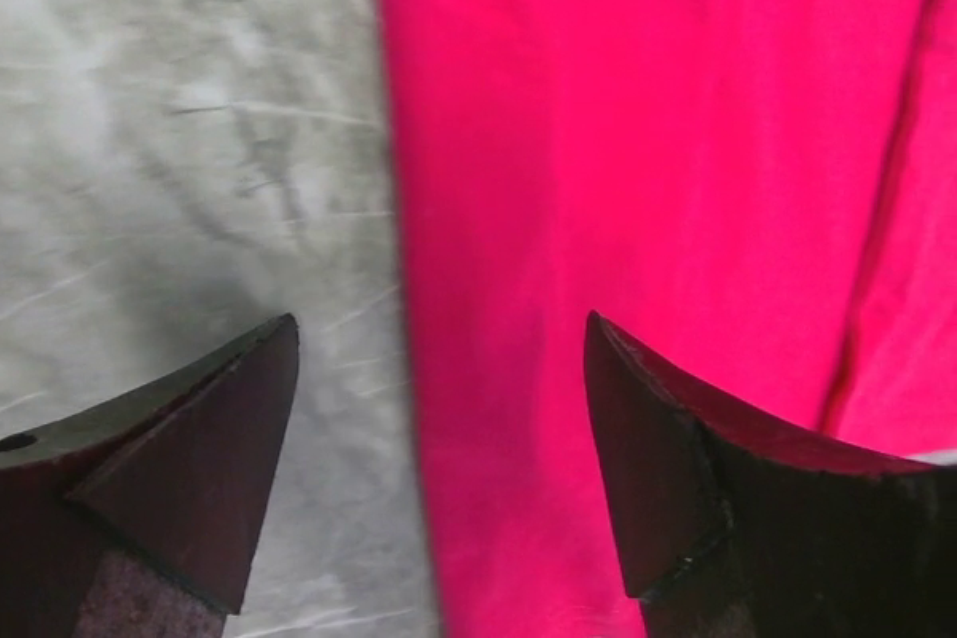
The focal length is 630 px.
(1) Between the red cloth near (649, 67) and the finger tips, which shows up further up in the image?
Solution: the red cloth near (649, 67)
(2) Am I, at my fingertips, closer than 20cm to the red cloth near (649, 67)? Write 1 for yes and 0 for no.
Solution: 1
